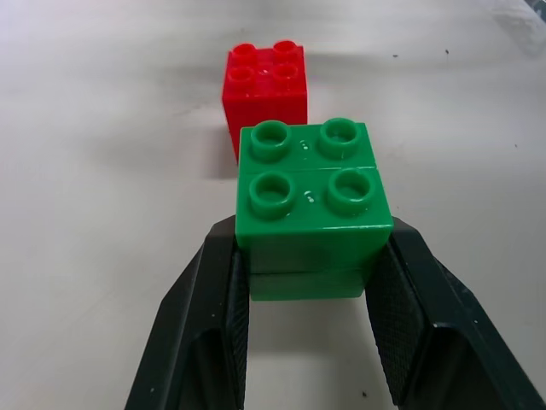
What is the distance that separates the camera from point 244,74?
128 millimetres

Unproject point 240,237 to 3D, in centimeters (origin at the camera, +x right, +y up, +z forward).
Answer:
(-0.7, -0.7, 7.3)

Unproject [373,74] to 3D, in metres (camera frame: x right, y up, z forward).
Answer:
(0.055, 0.072, 0.183)

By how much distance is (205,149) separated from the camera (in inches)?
6.17

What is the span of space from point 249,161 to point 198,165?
0.072 metres

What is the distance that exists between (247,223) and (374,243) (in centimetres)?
2.9

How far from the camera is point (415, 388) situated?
0.213 ft

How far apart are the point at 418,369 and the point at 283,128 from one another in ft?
0.203

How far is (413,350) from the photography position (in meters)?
0.062

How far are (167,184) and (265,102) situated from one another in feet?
0.187

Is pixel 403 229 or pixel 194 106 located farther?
pixel 194 106

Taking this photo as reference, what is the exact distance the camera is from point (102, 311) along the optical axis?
0.375 ft

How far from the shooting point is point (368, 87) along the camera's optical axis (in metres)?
0.176

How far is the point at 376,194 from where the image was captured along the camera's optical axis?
77mm

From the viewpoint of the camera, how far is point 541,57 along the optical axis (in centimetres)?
18.9

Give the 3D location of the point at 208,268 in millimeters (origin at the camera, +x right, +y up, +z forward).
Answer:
(-13, -13, 69)

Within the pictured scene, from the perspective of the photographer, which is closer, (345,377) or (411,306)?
(411,306)

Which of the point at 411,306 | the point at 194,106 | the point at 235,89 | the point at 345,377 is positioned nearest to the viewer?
the point at 411,306

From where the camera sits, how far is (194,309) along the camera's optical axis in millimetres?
62

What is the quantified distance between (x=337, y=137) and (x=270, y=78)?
0.051 m

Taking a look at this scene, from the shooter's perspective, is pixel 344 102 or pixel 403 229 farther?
pixel 344 102

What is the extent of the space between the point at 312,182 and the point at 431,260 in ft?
0.100

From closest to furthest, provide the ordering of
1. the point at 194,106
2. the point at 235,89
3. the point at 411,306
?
the point at 411,306 → the point at 235,89 → the point at 194,106
